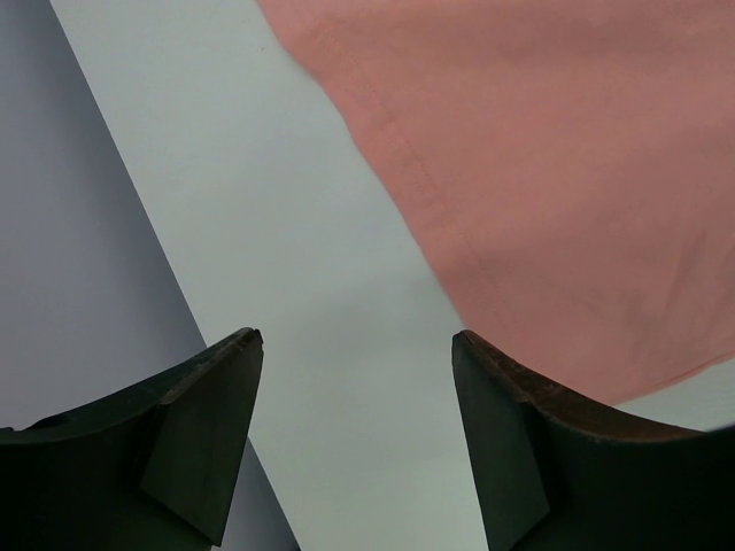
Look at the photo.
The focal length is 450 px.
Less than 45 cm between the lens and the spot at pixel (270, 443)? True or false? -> True.
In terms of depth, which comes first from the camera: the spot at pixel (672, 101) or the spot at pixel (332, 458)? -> The spot at pixel (672, 101).
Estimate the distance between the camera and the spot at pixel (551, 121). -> 19.6 cm.
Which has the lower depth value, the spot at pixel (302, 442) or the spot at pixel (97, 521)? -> The spot at pixel (97, 521).
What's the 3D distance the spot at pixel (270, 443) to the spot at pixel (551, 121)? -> 28.7 cm.
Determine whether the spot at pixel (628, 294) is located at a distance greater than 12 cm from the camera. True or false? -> True.
